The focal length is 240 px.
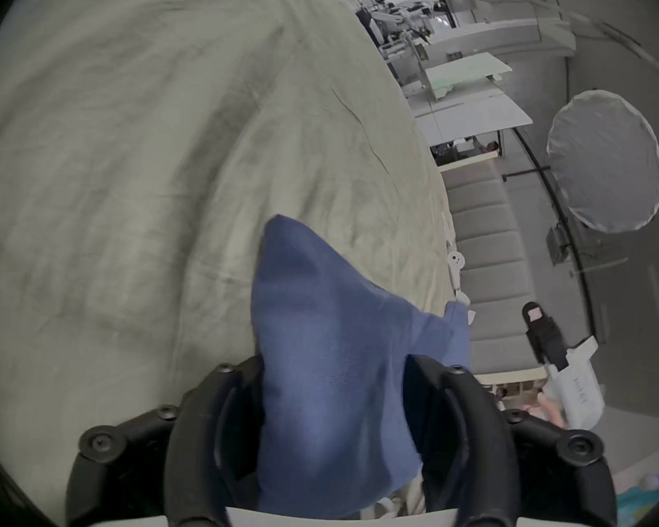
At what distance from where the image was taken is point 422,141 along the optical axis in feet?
2.602

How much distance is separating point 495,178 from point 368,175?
119.5 centimetres

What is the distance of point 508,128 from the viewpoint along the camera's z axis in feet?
6.203

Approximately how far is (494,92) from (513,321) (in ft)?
11.785

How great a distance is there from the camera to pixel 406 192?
35.7 cm

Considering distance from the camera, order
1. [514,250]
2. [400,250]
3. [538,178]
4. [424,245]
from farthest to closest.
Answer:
[538,178] → [514,250] → [424,245] → [400,250]

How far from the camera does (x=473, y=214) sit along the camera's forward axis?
1020mm

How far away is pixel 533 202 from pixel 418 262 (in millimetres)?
8500

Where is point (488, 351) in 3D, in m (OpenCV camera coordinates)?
(0.658, 0.378, 0.796)

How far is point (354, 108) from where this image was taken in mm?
229

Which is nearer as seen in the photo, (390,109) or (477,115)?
(390,109)

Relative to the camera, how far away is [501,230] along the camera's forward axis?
910mm

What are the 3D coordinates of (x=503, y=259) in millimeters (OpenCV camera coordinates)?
(781, -13, 875)

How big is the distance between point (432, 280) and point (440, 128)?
3.110 metres

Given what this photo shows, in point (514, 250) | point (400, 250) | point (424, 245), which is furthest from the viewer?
point (514, 250)

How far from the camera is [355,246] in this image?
7.24 inches

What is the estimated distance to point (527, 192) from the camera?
227.34 inches

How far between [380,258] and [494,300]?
0.929 m

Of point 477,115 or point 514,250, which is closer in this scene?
point 514,250

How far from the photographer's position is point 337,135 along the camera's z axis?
7.37 inches

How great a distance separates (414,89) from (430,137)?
167.7cm

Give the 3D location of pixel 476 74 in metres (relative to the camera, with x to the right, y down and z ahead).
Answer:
(2.263, -2.971, 2.392)
